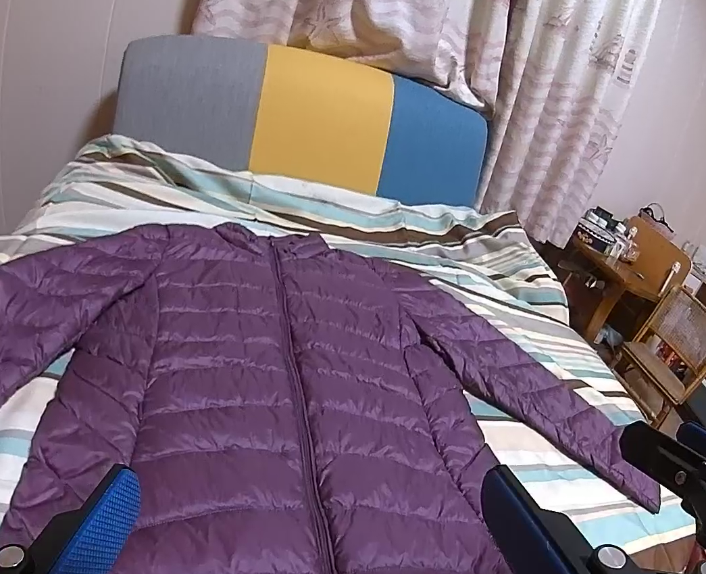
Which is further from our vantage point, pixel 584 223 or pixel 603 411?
pixel 584 223

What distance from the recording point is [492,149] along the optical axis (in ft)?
4.50

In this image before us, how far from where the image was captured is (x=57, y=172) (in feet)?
3.87

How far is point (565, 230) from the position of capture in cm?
168.1

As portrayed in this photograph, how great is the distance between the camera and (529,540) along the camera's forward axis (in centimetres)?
7.6

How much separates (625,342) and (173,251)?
172.7 centimetres

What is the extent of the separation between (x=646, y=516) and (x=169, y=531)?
1.926 feet

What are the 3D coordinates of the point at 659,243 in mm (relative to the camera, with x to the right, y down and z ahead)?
(1607, -302, 1756)

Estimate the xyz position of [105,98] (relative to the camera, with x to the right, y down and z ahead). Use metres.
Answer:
(-0.790, -0.669, 1.113)

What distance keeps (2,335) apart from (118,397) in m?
0.16

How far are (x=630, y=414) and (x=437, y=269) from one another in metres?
0.51

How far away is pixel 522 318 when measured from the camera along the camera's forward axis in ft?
2.49

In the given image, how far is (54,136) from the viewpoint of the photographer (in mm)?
1112

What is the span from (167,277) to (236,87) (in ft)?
2.43

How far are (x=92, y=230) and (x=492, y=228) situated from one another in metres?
1.06

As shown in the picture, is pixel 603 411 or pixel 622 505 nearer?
pixel 622 505

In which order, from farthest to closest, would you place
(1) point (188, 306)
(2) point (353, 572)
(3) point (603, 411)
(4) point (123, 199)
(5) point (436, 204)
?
(5) point (436, 204), (4) point (123, 199), (3) point (603, 411), (1) point (188, 306), (2) point (353, 572)

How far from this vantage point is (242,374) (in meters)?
0.38

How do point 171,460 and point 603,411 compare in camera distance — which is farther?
point 603,411

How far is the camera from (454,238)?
122.1 cm

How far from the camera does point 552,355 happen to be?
2.263 ft

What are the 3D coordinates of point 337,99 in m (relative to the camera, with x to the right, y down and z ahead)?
(-0.033, -0.536, 1.102)

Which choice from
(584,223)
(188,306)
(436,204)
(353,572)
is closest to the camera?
(353,572)
